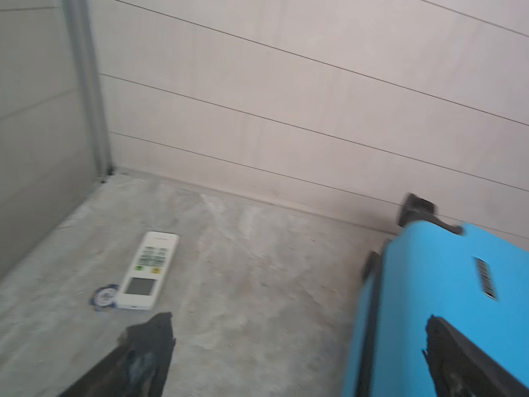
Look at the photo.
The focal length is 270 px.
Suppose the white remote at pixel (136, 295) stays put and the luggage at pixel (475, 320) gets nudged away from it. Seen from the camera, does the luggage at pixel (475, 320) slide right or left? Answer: right
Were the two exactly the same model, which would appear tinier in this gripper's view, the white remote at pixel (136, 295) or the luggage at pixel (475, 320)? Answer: the white remote
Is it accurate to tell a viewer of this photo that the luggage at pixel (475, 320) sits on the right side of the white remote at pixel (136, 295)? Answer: yes
